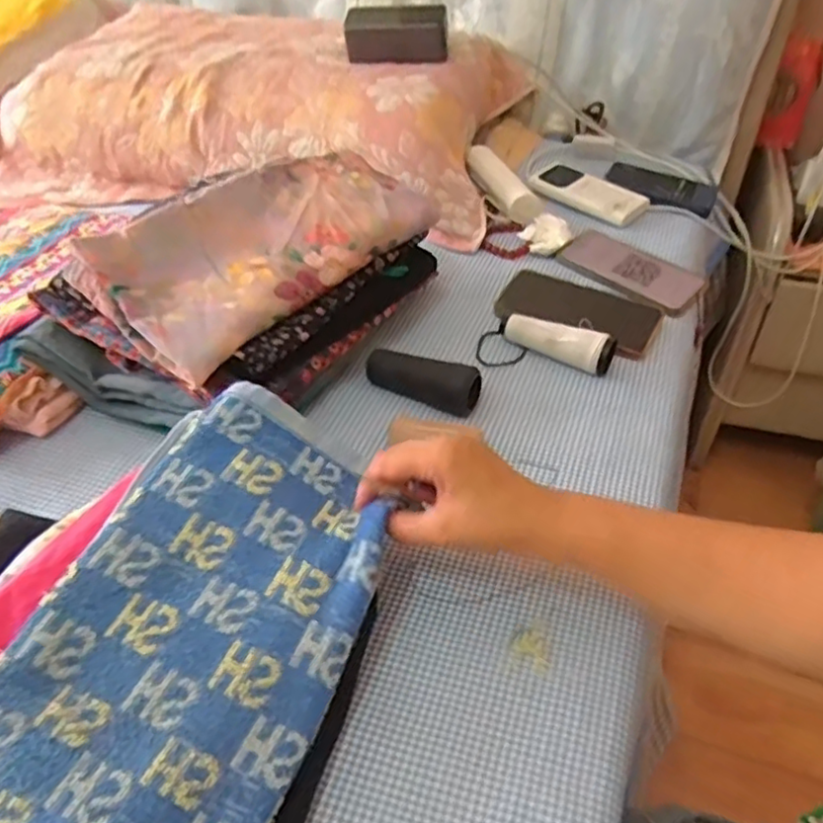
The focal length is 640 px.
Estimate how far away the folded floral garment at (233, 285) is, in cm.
57.3
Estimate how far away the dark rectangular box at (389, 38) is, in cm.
83.4
